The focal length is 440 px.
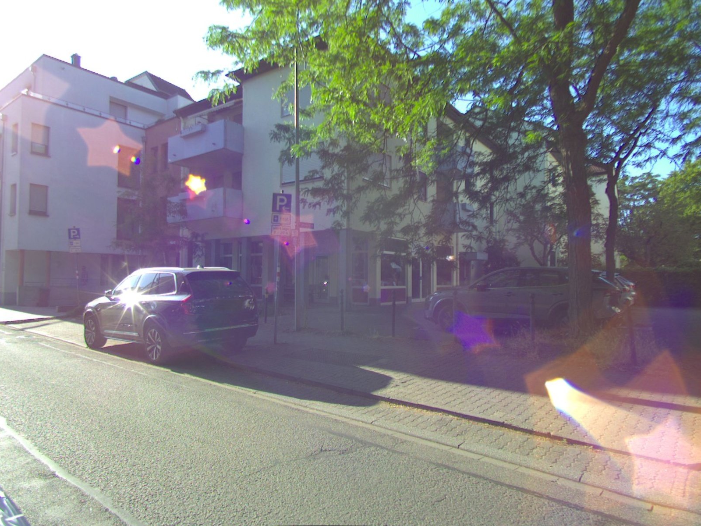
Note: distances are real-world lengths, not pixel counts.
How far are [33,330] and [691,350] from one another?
666 inches

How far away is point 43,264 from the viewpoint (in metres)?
22.3

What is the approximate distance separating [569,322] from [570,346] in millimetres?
1579

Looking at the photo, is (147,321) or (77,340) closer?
(147,321)

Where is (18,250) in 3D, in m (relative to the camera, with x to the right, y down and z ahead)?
(-15.88, -0.60, 19.99)

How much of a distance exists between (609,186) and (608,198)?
109 centimetres

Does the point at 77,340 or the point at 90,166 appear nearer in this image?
the point at 77,340

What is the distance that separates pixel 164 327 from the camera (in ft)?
25.3

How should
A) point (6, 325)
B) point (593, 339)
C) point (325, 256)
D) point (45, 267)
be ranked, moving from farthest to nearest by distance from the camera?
point (45, 267) > point (325, 256) > point (6, 325) > point (593, 339)

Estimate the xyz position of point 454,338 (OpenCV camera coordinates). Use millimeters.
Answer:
(2401, 1689, 10256)

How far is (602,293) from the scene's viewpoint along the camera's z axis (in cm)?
908

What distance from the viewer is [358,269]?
18.0 meters

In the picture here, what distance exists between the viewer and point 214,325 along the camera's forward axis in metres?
7.85

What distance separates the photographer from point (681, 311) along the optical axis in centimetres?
1911

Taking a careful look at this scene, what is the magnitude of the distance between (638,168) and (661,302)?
7088mm

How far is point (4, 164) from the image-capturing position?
2147 cm

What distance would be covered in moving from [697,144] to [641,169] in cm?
191

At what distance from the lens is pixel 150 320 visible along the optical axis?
8107mm

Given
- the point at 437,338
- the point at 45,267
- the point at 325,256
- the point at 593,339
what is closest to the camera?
the point at 593,339

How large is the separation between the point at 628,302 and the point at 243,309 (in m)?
6.36

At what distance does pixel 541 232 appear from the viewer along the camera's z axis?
81.6 ft

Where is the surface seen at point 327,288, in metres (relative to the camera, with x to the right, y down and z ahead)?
(-0.99, 1.03, 18.41)

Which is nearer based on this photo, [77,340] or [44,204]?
[77,340]
